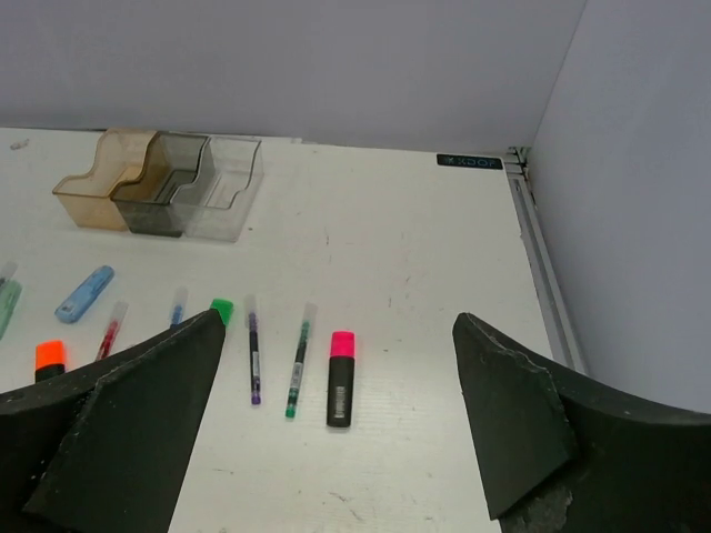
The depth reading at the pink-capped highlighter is forty-seven centimetres.
